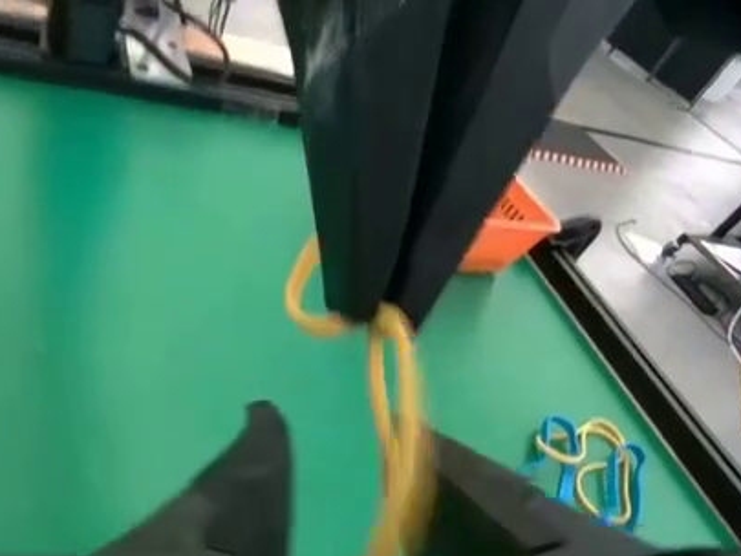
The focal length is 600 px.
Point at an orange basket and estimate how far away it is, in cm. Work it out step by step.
Location: (520, 222)
Endpoints: (464, 271), (539, 201)
Apparent size = √((539 - 464)² + (271 - 201)²) = 103 px
Actual size ≈ 7.7 cm
Depth = focal length · actual size / apparent size = 600 · 7.7 / 103 = 44.9 cm
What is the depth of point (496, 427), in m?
0.35
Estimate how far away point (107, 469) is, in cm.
25.2
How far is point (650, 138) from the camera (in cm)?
377.6
